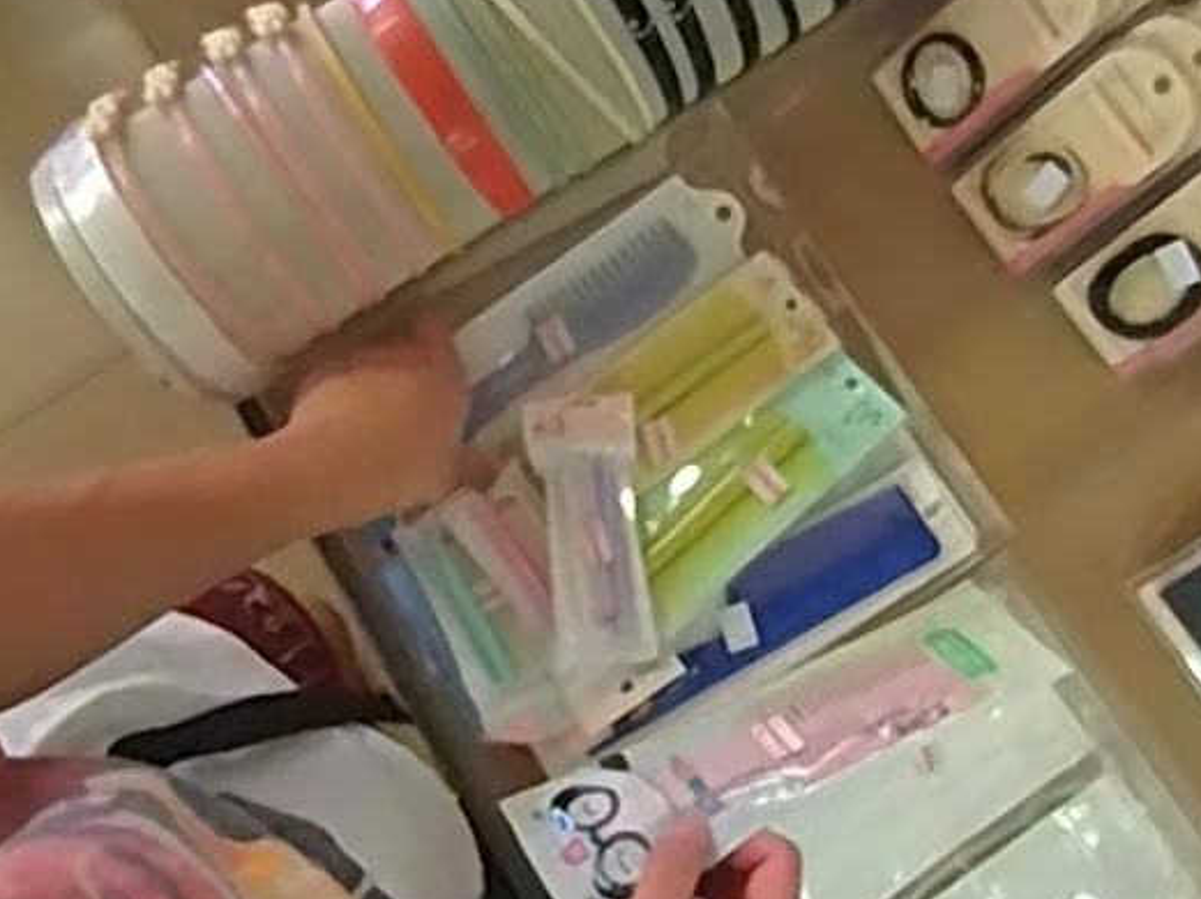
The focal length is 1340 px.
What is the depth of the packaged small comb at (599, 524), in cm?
72.0
